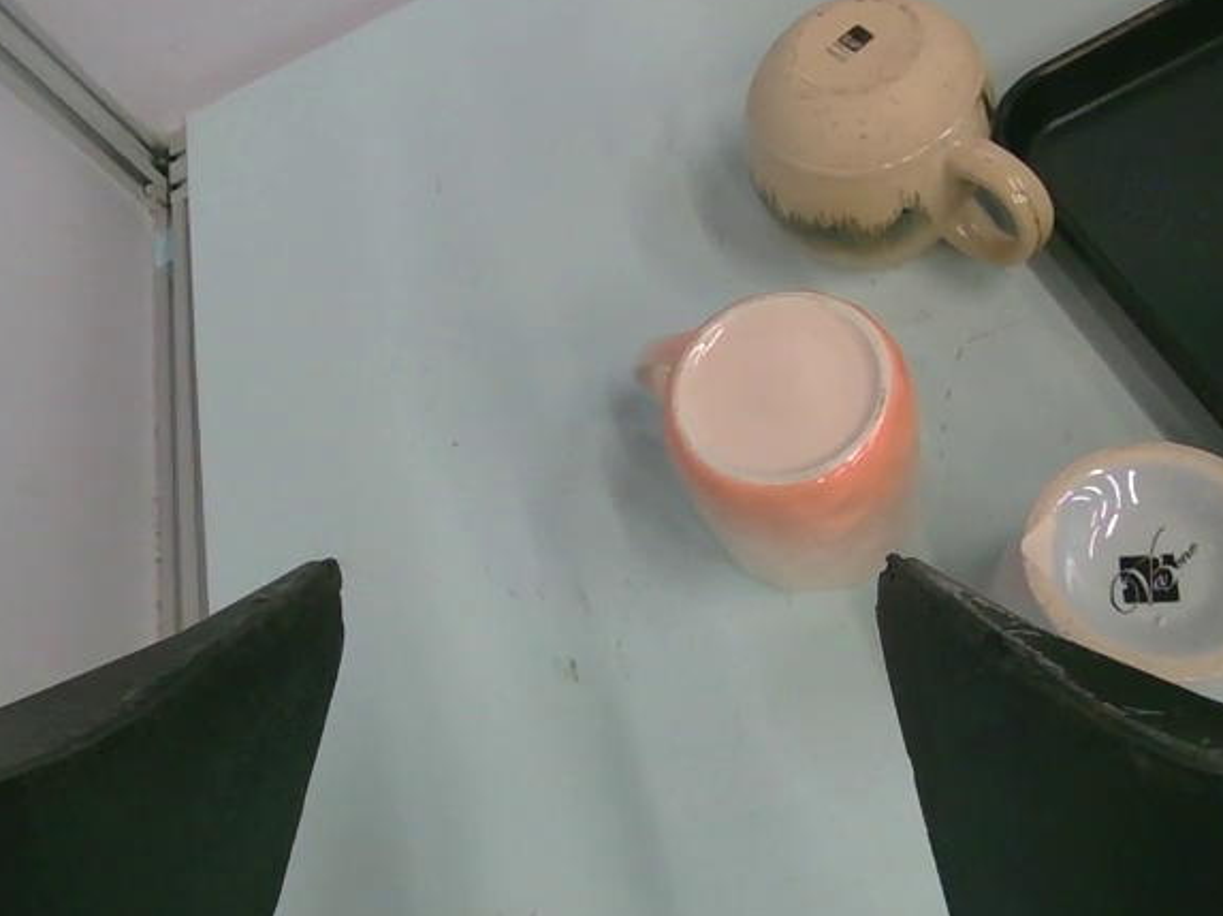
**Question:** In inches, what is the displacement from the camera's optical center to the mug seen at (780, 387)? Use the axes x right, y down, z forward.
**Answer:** (2.1, -1.0, 11.8)

